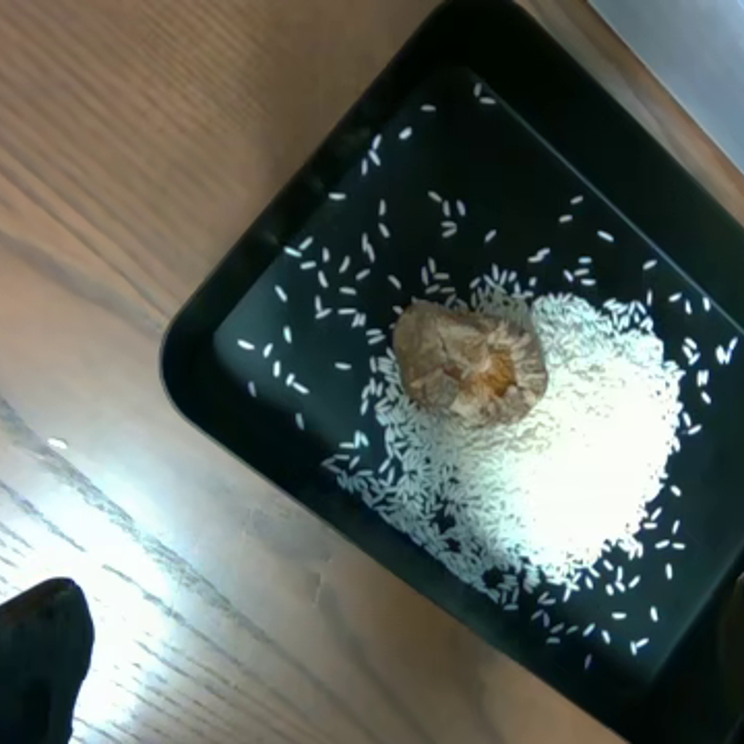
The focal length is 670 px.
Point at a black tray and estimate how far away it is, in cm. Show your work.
Position in the image: (523, 141)
Edge pixels: (409, 579), (703, 195)
Apparent span = sqrt((703 - 409)**2 + (579 - 195)**2) = 484 px
Physical span ~ 19.7 cm
Depth = focal length * physical span / apparent span = 670 * 19.7 / 484 = 27.3 cm
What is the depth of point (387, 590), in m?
0.280
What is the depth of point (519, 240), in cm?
28.4
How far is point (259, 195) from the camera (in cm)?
26.3
